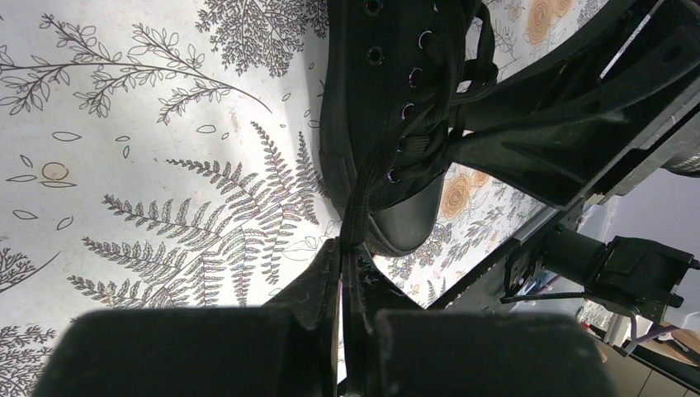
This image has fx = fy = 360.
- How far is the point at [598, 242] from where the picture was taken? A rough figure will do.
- 45 cm
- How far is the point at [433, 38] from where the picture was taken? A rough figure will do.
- 16 cm
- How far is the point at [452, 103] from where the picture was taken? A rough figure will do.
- 18 cm
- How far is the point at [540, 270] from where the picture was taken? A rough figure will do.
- 48 cm
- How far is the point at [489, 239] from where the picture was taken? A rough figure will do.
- 39 cm
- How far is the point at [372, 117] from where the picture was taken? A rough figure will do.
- 17 cm
